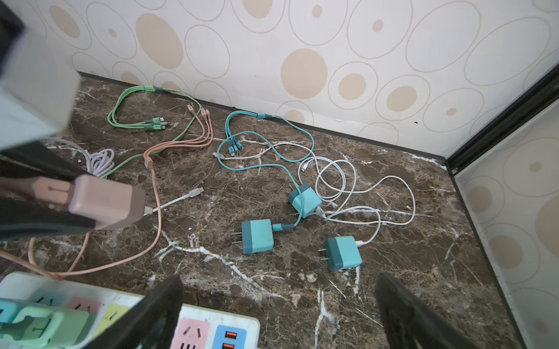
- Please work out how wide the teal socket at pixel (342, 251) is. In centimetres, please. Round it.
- 5 cm.
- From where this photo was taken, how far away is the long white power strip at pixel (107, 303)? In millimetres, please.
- 223 mm.
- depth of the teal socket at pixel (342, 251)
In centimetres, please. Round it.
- 29 cm.
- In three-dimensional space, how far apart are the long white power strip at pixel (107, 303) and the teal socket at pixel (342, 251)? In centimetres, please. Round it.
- 30 cm.
